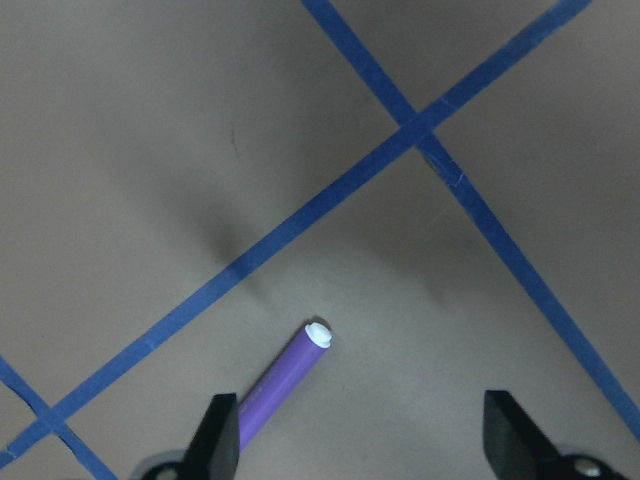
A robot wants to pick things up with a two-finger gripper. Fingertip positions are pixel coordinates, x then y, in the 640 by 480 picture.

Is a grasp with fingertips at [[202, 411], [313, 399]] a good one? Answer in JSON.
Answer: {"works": false, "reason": "slips"}

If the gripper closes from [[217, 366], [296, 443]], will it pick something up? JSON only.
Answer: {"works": true}

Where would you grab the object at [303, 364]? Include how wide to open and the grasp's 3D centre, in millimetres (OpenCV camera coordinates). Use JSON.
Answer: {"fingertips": [[248, 358], [308, 402]], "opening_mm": 38, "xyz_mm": [-22, 71, 236]}

